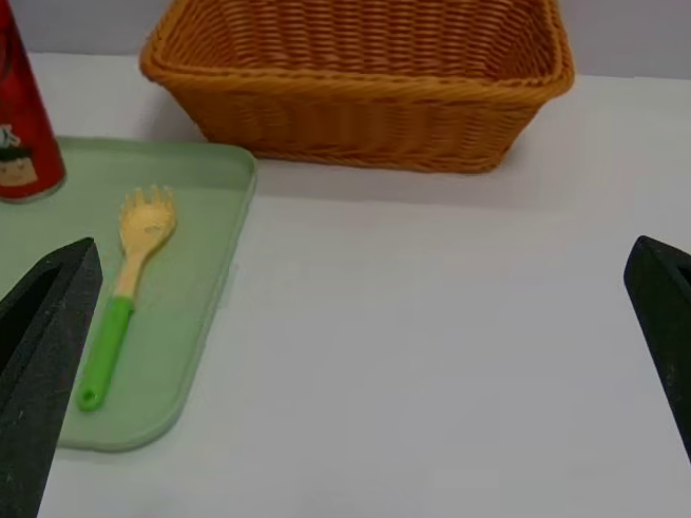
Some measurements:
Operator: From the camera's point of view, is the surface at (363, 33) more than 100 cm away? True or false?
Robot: False
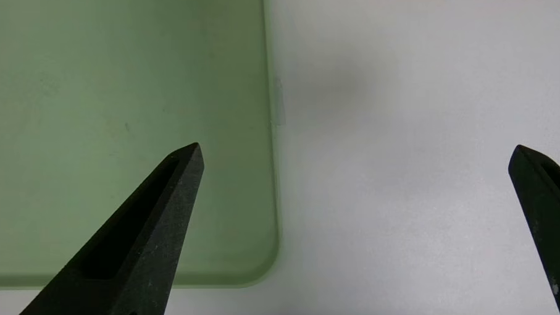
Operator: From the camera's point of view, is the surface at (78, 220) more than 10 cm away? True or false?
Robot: True
